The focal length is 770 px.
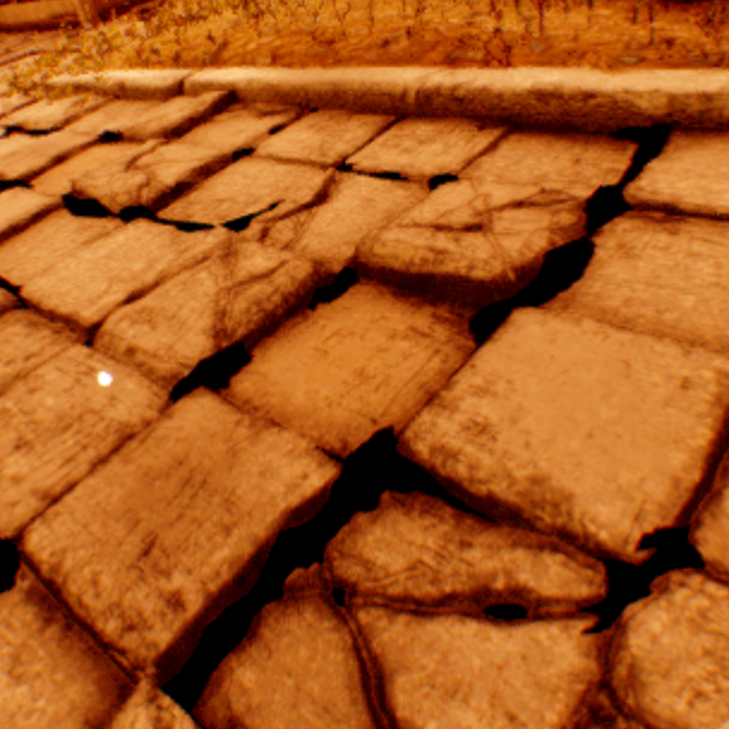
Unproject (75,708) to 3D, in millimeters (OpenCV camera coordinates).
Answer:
(-727, 825, 2076)

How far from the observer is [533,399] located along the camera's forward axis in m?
2.41

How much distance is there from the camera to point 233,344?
307 cm

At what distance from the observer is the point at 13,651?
2.25 m

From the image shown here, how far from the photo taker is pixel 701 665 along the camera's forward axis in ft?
5.67

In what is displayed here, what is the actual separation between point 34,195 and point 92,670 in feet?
12.4

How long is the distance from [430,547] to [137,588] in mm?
799

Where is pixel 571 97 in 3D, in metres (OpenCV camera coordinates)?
(1.10, -1.44, 3.95)

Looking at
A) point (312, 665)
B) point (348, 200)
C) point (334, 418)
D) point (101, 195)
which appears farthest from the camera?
point (101, 195)

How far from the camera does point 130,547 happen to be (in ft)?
7.63

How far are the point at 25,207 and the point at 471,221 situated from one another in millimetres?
3178

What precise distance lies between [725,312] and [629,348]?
416mm

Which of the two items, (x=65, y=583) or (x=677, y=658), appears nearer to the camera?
(x=677, y=658)

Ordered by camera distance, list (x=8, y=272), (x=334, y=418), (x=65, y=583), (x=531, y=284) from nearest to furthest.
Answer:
(x=65, y=583) → (x=334, y=418) → (x=531, y=284) → (x=8, y=272)

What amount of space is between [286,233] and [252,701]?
230 centimetres

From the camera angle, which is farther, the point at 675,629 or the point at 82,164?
the point at 82,164

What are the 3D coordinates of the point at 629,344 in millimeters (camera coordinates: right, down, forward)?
(828, -90, 2508)

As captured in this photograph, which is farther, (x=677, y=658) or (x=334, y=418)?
(x=334, y=418)

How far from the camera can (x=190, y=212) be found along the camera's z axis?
4.34 metres

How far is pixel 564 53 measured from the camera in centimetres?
507

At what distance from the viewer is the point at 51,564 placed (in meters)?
2.39

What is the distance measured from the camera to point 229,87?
5.73 meters

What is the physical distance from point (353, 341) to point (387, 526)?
0.88 m
